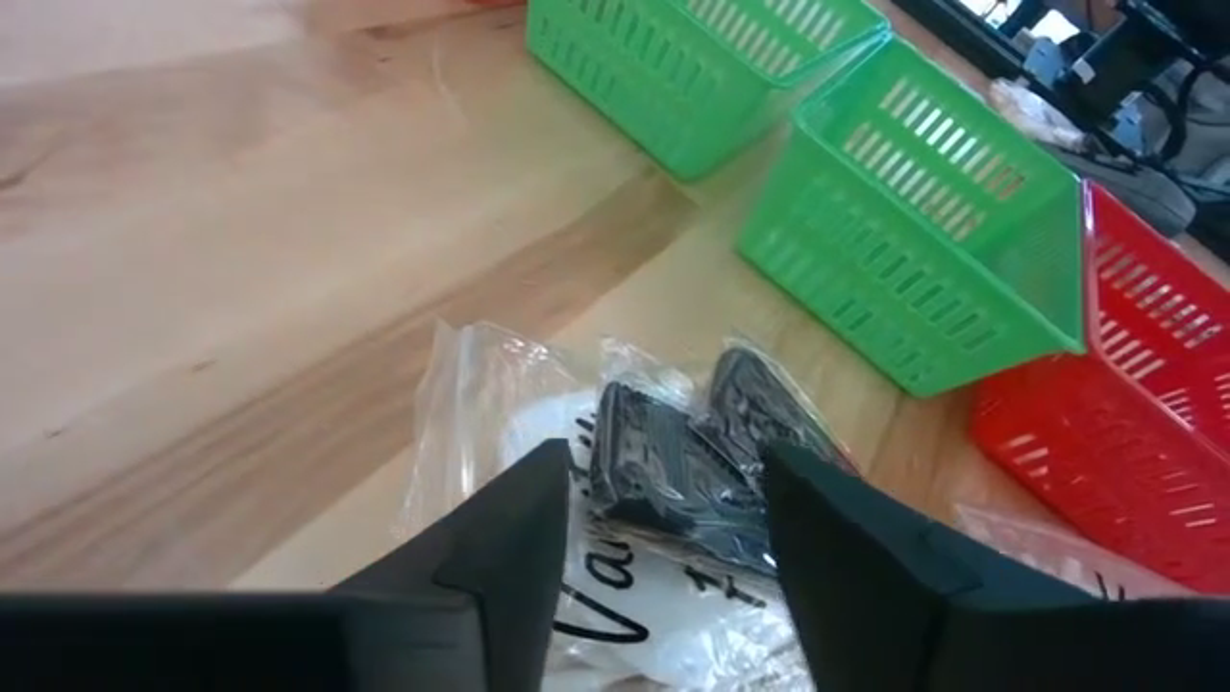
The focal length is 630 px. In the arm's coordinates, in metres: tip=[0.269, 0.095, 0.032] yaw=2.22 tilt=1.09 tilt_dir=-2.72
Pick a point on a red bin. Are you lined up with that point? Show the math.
Red bin: at (1104, 421)
Spot straight below the gripper: (651, 486)
Gap right in the image ~ 0.151 m
Gap up in the image ~ 0.049 m
Image right, in the arm's axes = (cos(yaw), sin(yaw)) = (cos(2.22), sin(2.22)) = (-0.605, 0.797)
Image up, in the arm's axes = (-sin(yaw), cos(yaw)) = (-0.797, -0.605)
Move = gap right * image right + gap up * image up = 0.151 * (-0.605, 0.797) + 0.049 * (-0.797, -0.605) = (-0.130, 0.091) m
Goal = tip + move = (0.269, 0.095) + (-0.130, 0.091) = (0.139, 0.186) m
Distance to move = sqrt((-0.130)**2 + 0.091**2) = 0.159 m
Lined up (within 0.02 m)? 0.159 >= 0.02, so no
